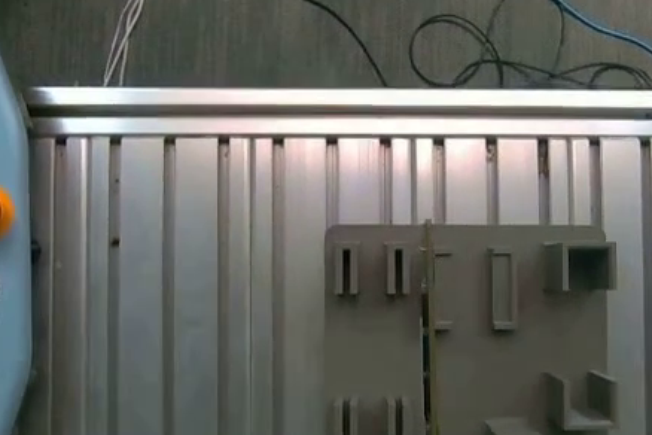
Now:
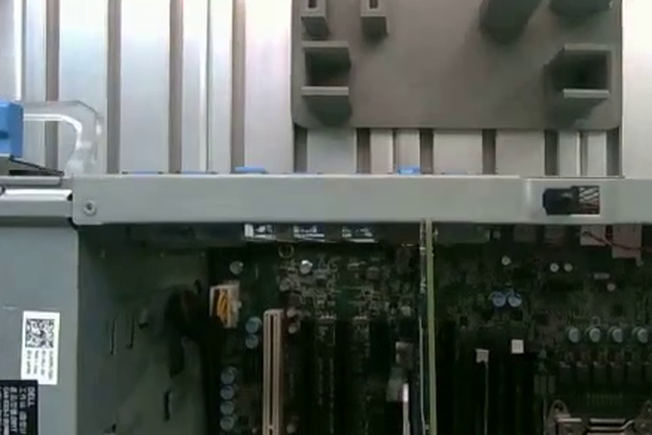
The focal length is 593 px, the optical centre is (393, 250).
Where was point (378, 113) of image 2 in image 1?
out of view
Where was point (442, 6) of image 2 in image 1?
[455, 421]
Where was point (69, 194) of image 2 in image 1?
out of view
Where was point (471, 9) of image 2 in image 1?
[480, 423]
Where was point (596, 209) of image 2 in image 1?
out of view
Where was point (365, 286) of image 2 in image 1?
out of view
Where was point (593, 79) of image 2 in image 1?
out of view
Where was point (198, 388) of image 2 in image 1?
out of view
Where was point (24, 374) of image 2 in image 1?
out of view
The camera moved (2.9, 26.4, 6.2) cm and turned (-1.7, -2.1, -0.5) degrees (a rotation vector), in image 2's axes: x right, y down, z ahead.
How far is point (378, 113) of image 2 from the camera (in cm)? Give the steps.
Same point in image 1: out of view, so can't triangulate
Depth ≈ 36.7 cm
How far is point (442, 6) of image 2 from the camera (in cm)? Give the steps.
Same point in image 1: (455, 421)
Lens distortion: small
Corrected for the turn = (455, 421) rotated by (1.7, 2.1, 0.5) degrees = (475, 403)
Shift in y = 403 − 6 = 397 px
Pixels from centre = 403 − 250 = 153 px
Depth = (focal length × move down − pixels from centre × move ahead) / shift = (593 × 26.4 − 153 × 6.2) / 397 = (15655.2 − 948.6) / 397 = 14706.6 / 397 = 37.0 cm
